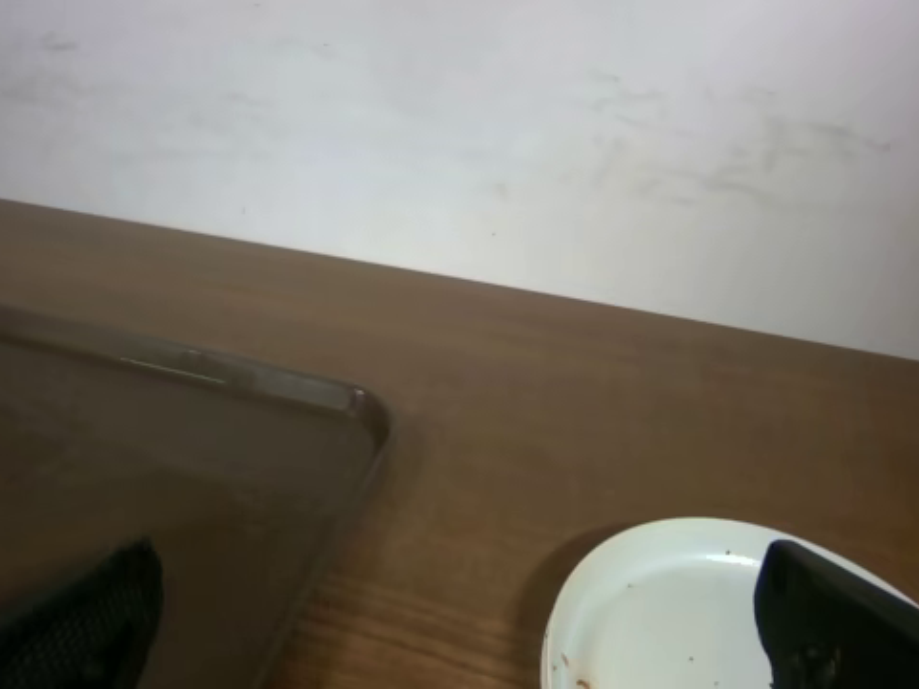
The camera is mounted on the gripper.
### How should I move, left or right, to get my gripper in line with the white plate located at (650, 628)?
right

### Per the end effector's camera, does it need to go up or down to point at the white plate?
down

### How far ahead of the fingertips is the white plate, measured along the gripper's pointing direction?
12.8 cm

